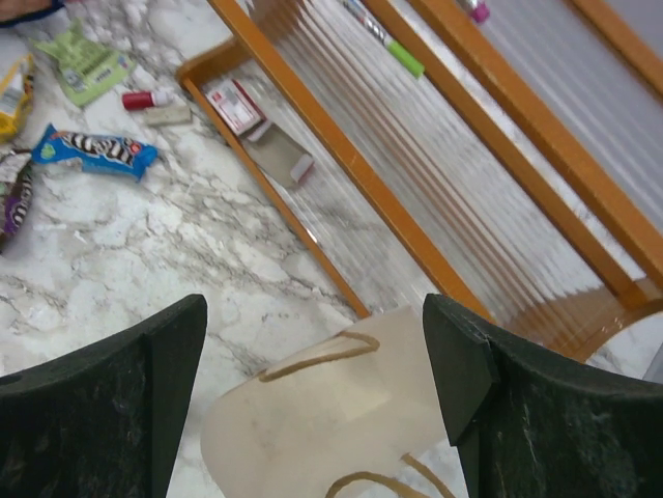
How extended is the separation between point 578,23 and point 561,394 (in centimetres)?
26.6

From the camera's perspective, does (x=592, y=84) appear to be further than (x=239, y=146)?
No

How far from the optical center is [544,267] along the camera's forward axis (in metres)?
0.520

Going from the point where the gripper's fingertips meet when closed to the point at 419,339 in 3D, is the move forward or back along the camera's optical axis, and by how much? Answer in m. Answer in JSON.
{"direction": "forward", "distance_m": 0.133}

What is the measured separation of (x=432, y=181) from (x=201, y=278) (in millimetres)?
312

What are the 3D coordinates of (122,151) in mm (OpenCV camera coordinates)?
(-235, -110, 452)

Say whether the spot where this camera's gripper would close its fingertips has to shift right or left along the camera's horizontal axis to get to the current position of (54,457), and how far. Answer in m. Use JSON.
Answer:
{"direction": "left", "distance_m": 0.039}

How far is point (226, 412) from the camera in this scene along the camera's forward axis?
0.242 meters

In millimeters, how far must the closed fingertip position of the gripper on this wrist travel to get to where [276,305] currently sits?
323

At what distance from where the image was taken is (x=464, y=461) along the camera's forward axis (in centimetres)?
10.8

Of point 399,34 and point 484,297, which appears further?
point 484,297

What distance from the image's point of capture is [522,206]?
54.2 centimetres

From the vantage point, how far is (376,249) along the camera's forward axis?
49.5 cm

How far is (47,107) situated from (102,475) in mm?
552

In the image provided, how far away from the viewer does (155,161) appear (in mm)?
487

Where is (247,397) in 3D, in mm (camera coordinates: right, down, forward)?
(-53, 89, 248)

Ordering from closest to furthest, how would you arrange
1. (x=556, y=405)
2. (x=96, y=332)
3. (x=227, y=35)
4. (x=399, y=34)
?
(x=556, y=405), (x=399, y=34), (x=96, y=332), (x=227, y=35)

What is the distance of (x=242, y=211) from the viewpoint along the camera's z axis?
48.6 cm

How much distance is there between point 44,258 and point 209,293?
0.185 meters

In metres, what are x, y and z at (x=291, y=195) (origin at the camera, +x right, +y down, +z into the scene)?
(-0.051, -0.067, 0.498)

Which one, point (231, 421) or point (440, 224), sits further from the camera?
point (440, 224)

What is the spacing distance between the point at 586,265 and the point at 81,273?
1.672ft

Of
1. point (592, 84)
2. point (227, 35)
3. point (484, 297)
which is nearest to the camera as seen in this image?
point (592, 84)

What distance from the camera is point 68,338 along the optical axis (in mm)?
428

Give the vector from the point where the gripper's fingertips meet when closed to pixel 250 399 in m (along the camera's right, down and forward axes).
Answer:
(-0.044, 0.073, 0.099)

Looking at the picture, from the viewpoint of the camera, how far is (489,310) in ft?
1.614

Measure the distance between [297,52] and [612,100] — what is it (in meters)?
0.419
